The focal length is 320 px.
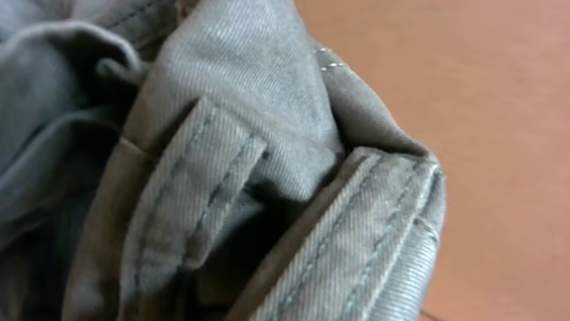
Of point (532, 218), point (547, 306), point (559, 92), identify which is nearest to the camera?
point (559, 92)

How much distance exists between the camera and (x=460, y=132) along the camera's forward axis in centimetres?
26.3

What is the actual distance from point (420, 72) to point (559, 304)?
410 mm

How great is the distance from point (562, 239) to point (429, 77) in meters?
0.245

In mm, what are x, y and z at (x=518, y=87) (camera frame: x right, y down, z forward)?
(169, -53, 221)

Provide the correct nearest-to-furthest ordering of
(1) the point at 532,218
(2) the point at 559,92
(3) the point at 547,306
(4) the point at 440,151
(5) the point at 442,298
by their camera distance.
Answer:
(2) the point at 559,92 < (4) the point at 440,151 < (1) the point at 532,218 < (3) the point at 547,306 < (5) the point at 442,298

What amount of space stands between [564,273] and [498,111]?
0.864 feet

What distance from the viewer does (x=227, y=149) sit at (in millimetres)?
80

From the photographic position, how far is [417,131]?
0.900 feet

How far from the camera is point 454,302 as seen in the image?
492 mm

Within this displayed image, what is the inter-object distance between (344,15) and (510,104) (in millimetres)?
143

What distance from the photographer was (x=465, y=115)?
249 mm

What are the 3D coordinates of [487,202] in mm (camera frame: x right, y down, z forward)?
(207, 43, 311)

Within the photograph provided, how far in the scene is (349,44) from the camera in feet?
0.785

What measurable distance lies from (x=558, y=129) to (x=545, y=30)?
0.085 metres

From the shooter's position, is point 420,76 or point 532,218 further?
point 532,218

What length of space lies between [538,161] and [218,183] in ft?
0.965

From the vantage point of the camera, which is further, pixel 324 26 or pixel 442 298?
pixel 442 298

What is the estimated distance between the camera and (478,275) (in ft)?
1.355

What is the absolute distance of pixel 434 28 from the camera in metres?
0.211

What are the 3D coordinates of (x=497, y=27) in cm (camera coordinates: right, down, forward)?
(13.9, -8.7, 19.8)

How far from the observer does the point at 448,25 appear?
0.678ft
